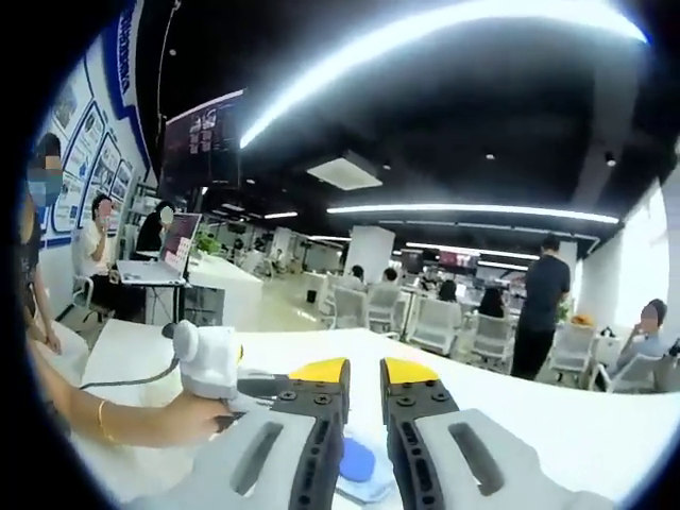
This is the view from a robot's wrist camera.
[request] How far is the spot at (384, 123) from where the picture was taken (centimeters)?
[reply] roughly 252.7 centimeters
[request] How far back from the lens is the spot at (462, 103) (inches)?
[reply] roughly 73.6 inches
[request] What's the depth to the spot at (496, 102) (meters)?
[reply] roughly 1.666 meters
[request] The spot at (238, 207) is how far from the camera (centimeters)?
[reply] roughly 510.3 centimeters
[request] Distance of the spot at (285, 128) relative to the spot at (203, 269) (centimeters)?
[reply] roughly 230.4 centimeters
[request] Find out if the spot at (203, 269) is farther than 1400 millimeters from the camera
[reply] yes
